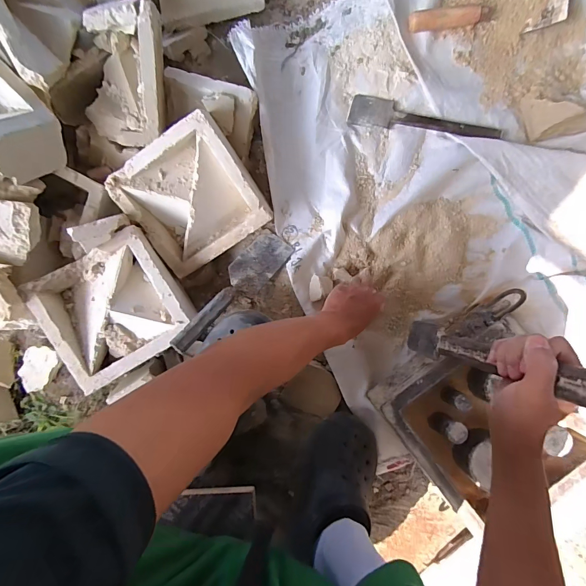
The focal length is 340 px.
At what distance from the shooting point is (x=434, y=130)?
633 mm

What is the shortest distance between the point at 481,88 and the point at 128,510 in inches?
31.38

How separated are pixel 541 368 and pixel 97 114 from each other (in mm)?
689

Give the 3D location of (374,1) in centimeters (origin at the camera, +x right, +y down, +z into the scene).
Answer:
(15.4, -55.1, 65.0)

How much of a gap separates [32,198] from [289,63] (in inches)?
20.07

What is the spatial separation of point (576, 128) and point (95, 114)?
0.817m

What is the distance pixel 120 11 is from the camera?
48.9 centimetres

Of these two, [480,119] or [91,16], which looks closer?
[91,16]

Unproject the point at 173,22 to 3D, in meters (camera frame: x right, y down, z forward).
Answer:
(-0.223, -0.503, 0.640)

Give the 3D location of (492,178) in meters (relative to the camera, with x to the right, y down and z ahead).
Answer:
(0.360, -0.207, 0.620)

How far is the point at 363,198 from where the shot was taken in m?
0.642

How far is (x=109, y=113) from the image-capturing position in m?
0.555

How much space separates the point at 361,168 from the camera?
0.645 metres

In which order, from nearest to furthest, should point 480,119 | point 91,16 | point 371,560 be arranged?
point 371,560
point 91,16
point 480,119

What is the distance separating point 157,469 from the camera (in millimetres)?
195

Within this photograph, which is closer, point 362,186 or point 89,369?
point 89,369

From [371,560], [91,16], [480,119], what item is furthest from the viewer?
[480,119]

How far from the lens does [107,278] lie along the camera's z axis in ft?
1.799

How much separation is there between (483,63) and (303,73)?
334 mm

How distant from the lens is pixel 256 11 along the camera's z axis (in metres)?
0.663

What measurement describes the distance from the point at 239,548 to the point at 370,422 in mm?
285

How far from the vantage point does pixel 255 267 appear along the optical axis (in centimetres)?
61.3
